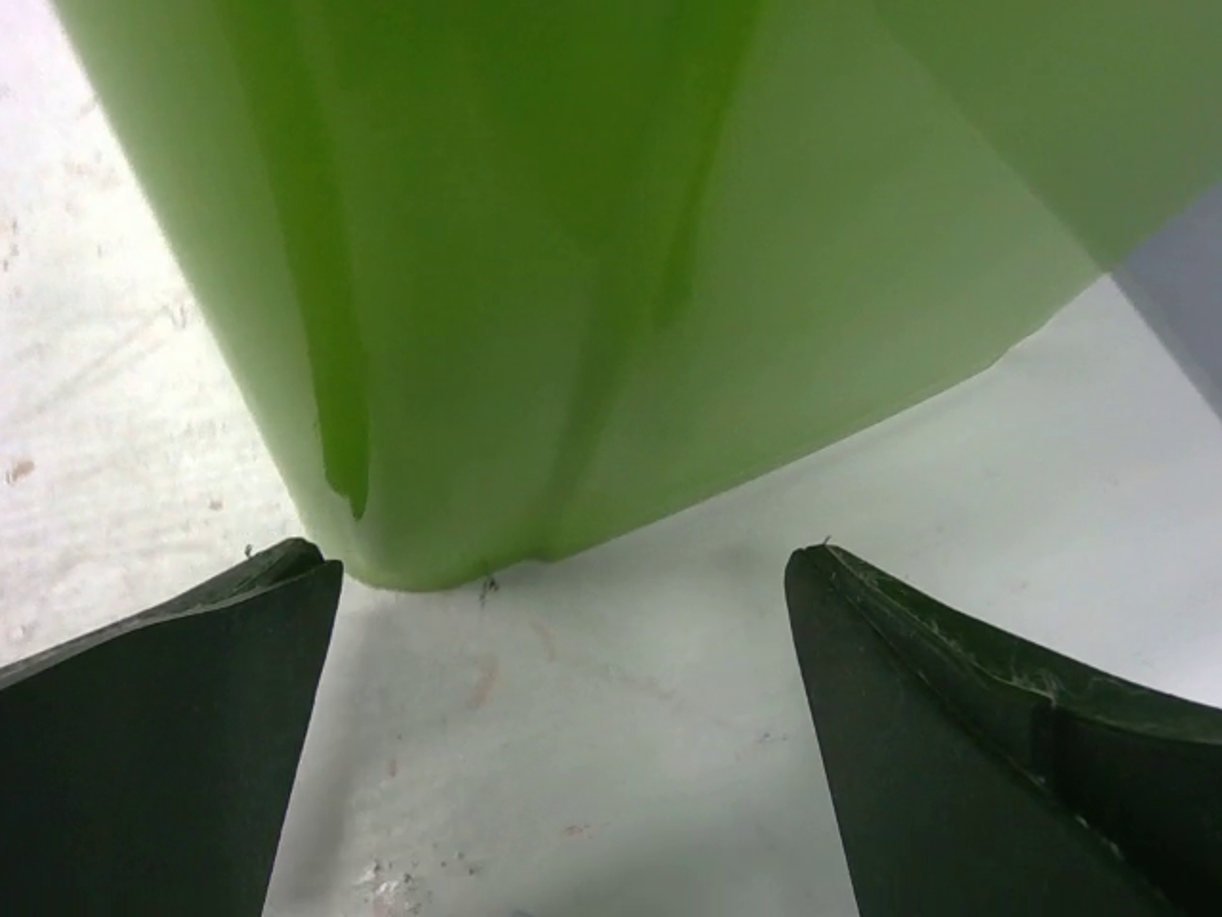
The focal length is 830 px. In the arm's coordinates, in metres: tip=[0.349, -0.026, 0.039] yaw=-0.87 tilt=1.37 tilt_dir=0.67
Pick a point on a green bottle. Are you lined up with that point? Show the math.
Green bottle: pixel (598, 239)
Spot straight below the gripper: (538, 624)
Gap right in the picture ≈ -0.006 m (measured in the arm's xy plane; from this camera angle, the point appears right of the landing spot)
Gap up in the picture ≈ 0.005 m
Picture right, in the arm's axes = (cos(yaw), sin(yaw)) = (cos(-0.87), sin(-0.87)) = (0.645, -0.764)
Picture up, in the arm's axes = (-sin(yaw), cos(yaw)) = (0.764, 0.645)
Move = gap right · picture right + gap up · picture up = -0.006 · (0.645, -0.764) + 0.005 · (0.764, 0.645) = (0.000, 0.008) m
Goal = tip + move = (0.349, -0.026) + (0.000, 0.008) = (0.349, -0.018) m
Distance to move = √(0.000² + 0.008²) = 0.008 m
Lined up (within 0.02 m)? 0.008 < 0.02, so yes
